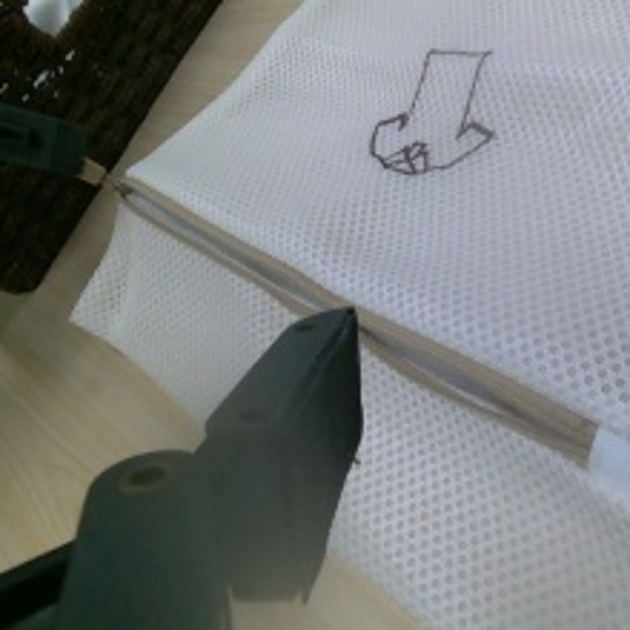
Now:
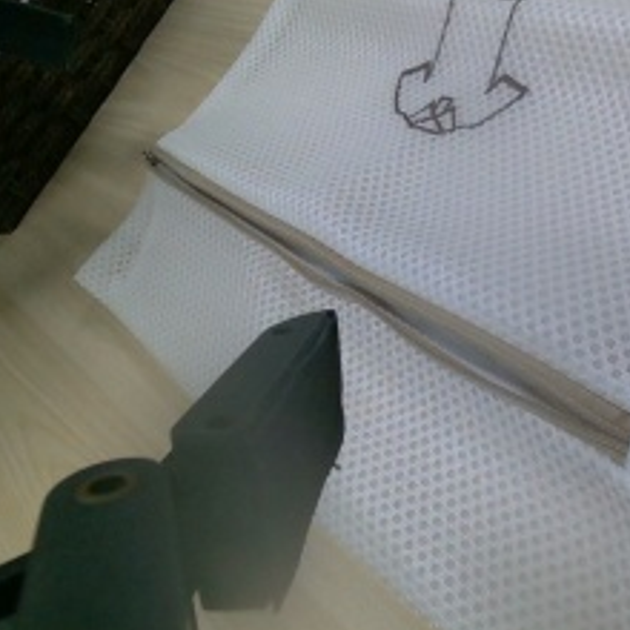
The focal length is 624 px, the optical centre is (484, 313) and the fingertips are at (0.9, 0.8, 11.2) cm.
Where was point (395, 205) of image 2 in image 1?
[371, 239]
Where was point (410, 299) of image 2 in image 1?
[387, 325]
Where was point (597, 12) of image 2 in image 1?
[552, 63]
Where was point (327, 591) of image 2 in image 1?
[330, 606]
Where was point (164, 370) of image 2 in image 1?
[171, 399]
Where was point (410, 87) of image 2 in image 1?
[386, 134]
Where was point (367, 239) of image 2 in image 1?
[346, 270]
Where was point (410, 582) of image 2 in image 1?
[402, 587]
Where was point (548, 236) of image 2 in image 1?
[512, 263]
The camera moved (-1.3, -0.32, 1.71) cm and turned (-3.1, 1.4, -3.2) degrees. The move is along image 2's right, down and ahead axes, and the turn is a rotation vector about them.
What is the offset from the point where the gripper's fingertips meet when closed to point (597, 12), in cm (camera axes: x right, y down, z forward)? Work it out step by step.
In image 1: (552, 63)
Lens distortion: small
Without the rotation = (552, 63) rotated by (3.1, -1.4, 3.2) degrees = (553, 28)
Parallax in x = 553 - 597 = -44 px
Pixels from centre = 553 - 484 = 69 px
Depth = (focal length · move right - pixels from centre · move ahead) / parallax = (624 · (-1.3) - 69 · 1.71) / (-44) = (-811.2 - 117.99) / (-44) = -929.19 / (-44) = 21.1 cm
Right of the camera = (x - centre x) · depth / focal length = (597 - 484) · 21.1 / 624 = 3.8 cm
Down from the camera = (y - centre y) · depth / focal length = (12 - 313) · 21.1 / 624 = -10.2 cm
Offset = (right, down, depth) - fingertips = (3.8, -10.2, 21.1) - (0.9, 0.8, 11.2) = (2.9, -11.0, 9.9) cm
Is that point where the fingertips would close? no
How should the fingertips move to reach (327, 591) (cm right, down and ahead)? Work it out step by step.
In image 1: (330, 606)
Lens distortion: small
Without the rotation = (330, 606) rotated by (3.1, -1.4, 3.2) degrees = (303, 558)
Parallax in y = 558 - 591 = -33 px
Pixels from centre = 558 - 313 = 245 px
Depth = (focal length · move down - pixels from centre · move ahead) / parallax = (624 · (-0.32) - 245 · 1.71) / (-33) = (-199.68 - 418.95) / (-33) = -618.63 / (-33) = 18.7 cm
Right of the camera = (x - centre x) · depth / focal length = (327 - 484) · 18.7 / 624 = -4.7 cm
Down from the camera = (y - centre y) · depth / focal length = (591 - 313) · 18.7 / 624 = 8.3 cm
Offset = (right, down, depth) - fingertips = (-4.7, 8.3, 18.7) - (0.9, 0.8, 11.2) = (-5.6, 7.5, 7.5) cm
Is that point where the fingertips would close? no
